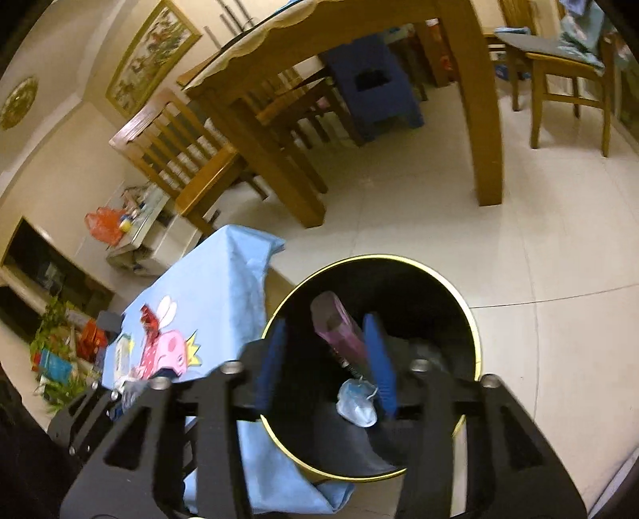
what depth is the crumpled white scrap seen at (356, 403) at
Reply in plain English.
It's 35.2 cm away.
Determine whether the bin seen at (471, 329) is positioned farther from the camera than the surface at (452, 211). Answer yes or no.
No
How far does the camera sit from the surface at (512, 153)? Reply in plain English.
That's 74.0 cm.
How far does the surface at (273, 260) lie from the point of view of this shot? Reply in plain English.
Around 108.3 cm.
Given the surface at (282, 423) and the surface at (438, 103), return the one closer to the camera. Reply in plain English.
The surface at (282, 423), by the look of it.
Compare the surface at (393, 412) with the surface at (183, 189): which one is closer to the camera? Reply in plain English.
The surface at (393, 412), I think.
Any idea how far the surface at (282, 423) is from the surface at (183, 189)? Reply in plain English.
Somewhere around 118.2 cm.
